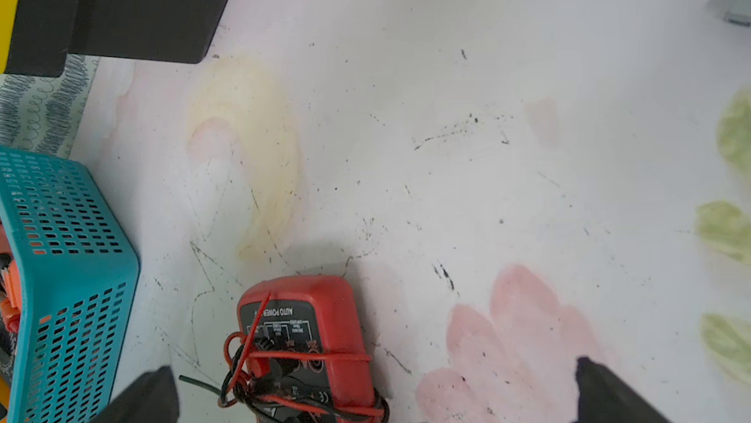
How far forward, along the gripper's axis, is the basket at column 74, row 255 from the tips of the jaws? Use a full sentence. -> The along-axis distance from the fingertips to the basket at column 74, row 255 works out to 24.4 centimeters.
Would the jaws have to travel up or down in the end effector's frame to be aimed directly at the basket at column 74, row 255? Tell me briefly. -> Move down.
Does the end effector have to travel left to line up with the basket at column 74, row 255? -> yes
